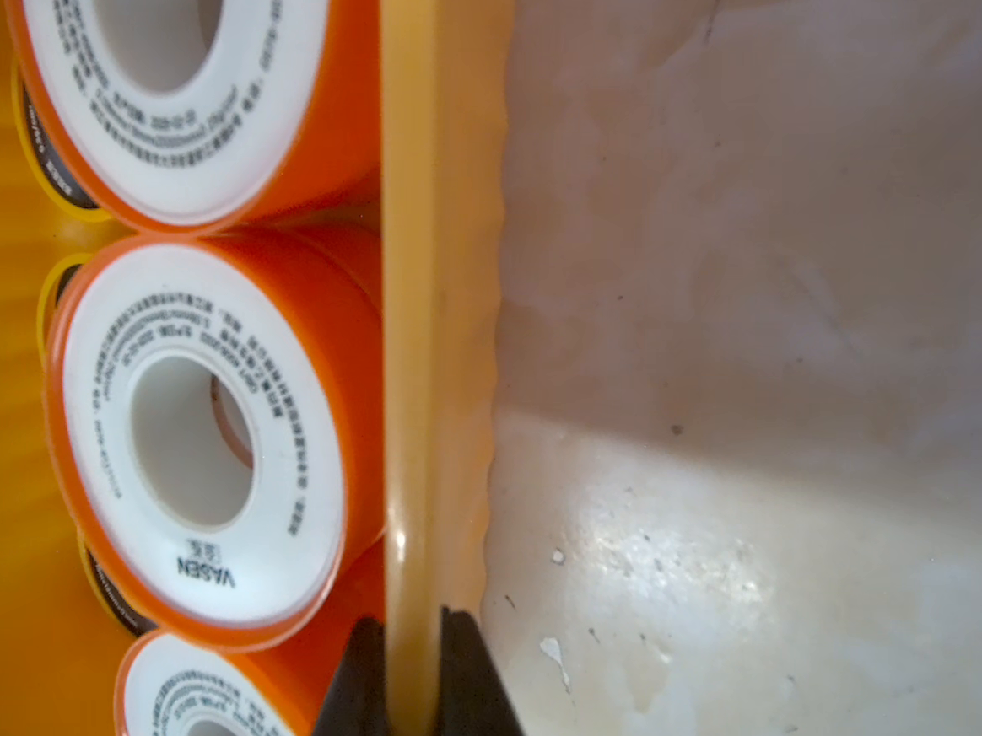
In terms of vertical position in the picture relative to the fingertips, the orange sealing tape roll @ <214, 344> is further up.
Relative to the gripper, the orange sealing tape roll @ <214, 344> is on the left.
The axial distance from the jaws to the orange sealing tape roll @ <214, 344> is 26 millimetres.
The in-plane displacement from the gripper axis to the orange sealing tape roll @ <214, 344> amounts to 36 millimetres left and 41 millimetres up.
